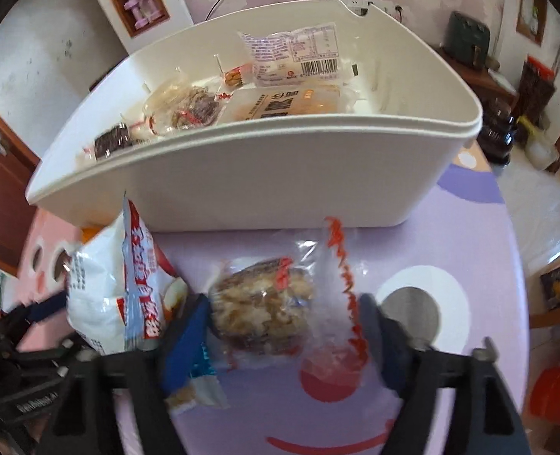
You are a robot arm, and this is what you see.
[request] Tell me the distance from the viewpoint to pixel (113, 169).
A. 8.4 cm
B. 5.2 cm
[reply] A
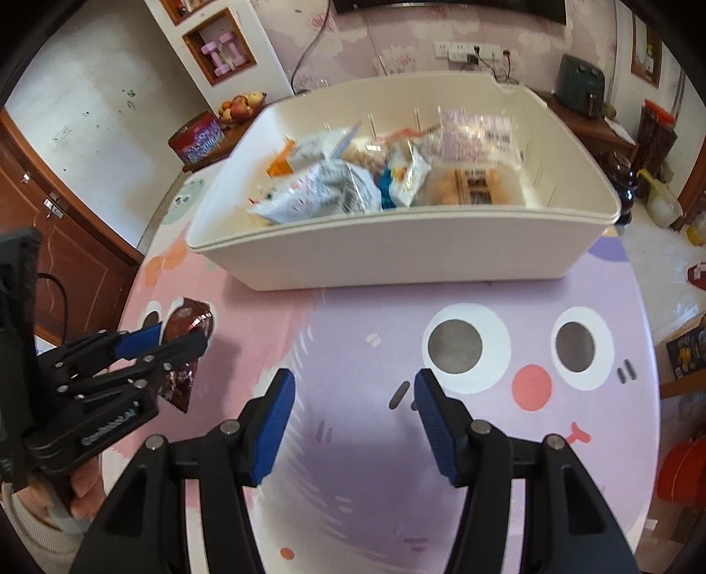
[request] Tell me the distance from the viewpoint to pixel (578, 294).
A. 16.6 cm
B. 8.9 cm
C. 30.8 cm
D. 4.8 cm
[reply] A
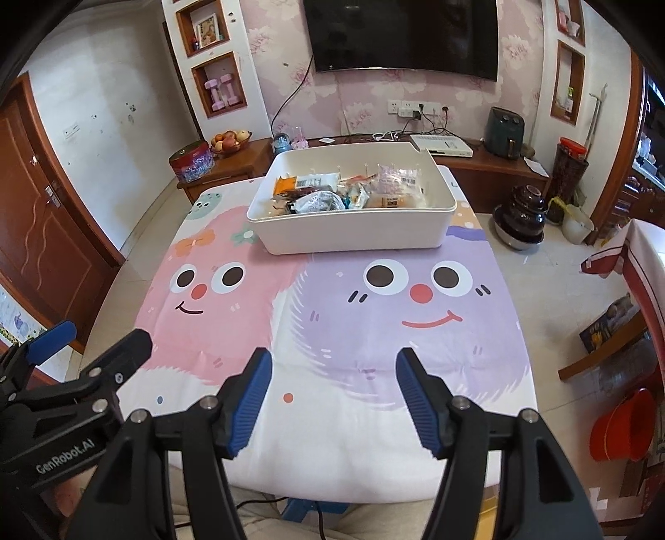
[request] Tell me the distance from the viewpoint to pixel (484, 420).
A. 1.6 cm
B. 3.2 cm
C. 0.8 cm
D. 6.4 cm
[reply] D
